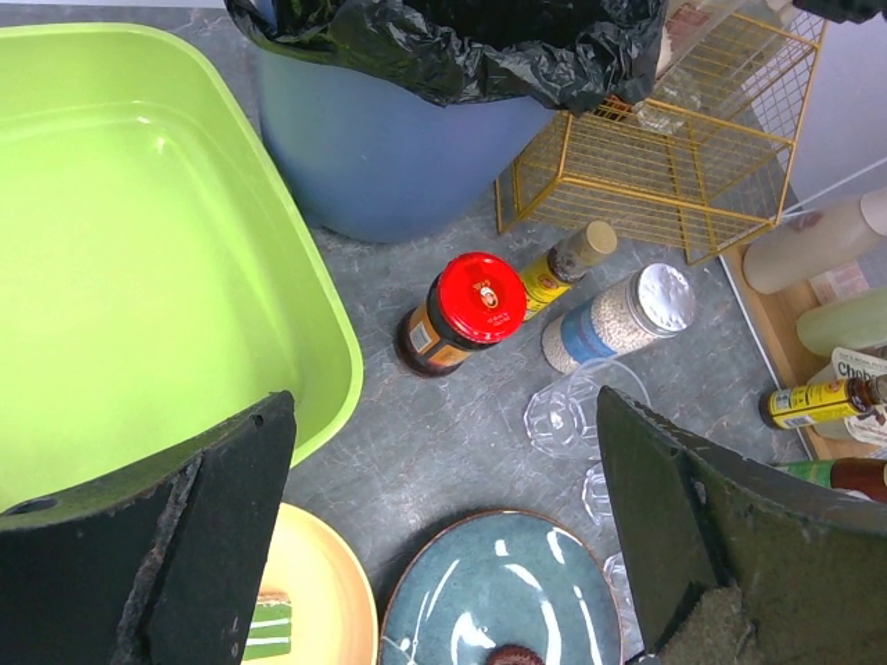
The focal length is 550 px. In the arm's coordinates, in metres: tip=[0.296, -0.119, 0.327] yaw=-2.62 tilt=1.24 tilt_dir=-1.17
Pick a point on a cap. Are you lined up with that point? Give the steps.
Cap: at (481, 297)
Going straight down, the gripper lands at: (319, 489)
Error right in the picture ≈ 0.087 m
Error up in the picture ≈ 0.122 m
Picture right, in the arm's axes = (cos(yaw), sin(yaw)) = (cos(-2.62), sin(-2.62)) = (-0.867, -0.498)
Picture up, in the arm's axes = (-sin(yaw), cos(yaw)) = (0.498, -0.867)
Move = error right × picture right + error up × picture up = 0.087 × (-0.867, -0.498) + 0.122 × (0.498, -0.867) = (-0.015, -0.149) m
Target = tip + move = (0.296, -0.119) + (-0.015, -0.149) = (0.281, -0.268) m
Length of the move = √((-0.015)² + (-0.149)²) = 0.150 m
Lined up (within 0.02 m)? 0.150 ≥ 0.02, so no
